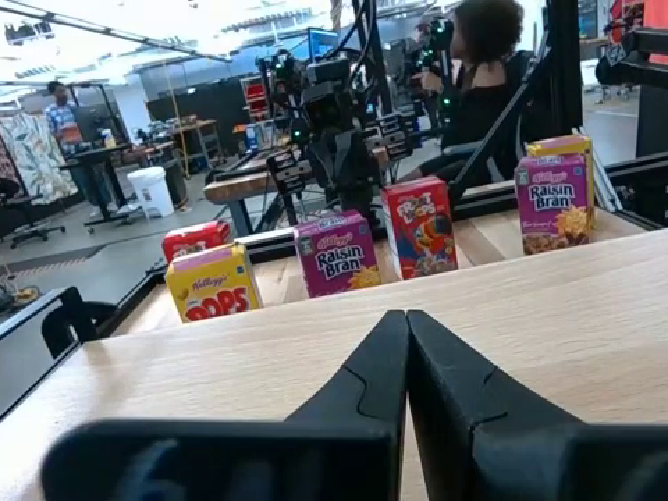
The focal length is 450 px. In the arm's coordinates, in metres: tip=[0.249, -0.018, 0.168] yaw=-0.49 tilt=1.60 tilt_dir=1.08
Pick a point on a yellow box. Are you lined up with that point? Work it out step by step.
Yellow box: pixel (209, 279)
Going straight down, the gripper lands: below the picture
Gap right in the picture ≈ -0.182 m
Gap up in the picture ≈ 0.296 m
Picture right, in the arm's axes = (cos(yaw), sin(yaw)) = (cos(-0.49), sin(-0.49)) = (0.882, -0.471)
Picture up, in the arm's axes = (-sin(yaw), cos(yaw)) = (0.471, 0.882)
Move = gap right * picture right + gap up * picture up = -0.182 * (0.882, -0.471) + 0.296 * (0.471, 0.882) = (-0.021, 0.347) m
New position = tip + move = (0.249, -0.018) + (-0.021, 0.347) = (0.228, 0.329) m
Distance to move = sqrt((-0.021)^2 + 0.347^2) = 0.348 m
Lined up (within 0.02 m)? 0.348 >= 0.02, so no
